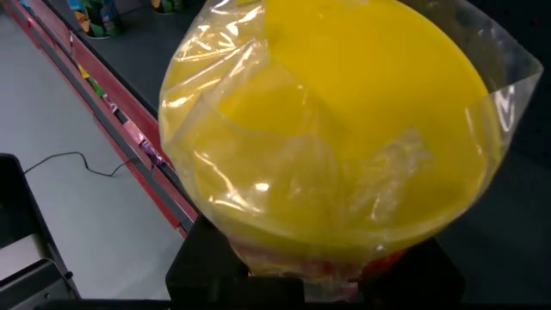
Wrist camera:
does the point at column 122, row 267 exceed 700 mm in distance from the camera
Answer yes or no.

Yes

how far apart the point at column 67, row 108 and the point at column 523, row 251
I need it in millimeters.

approx 1940 mm

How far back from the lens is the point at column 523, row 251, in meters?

0.271 m, roughly.

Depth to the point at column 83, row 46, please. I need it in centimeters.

The depth is 47.9 cm.

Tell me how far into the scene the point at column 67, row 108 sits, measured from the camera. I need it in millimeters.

I'd say 1577 mm.

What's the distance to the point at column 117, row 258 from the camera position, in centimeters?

I'd say 114.7 cm.

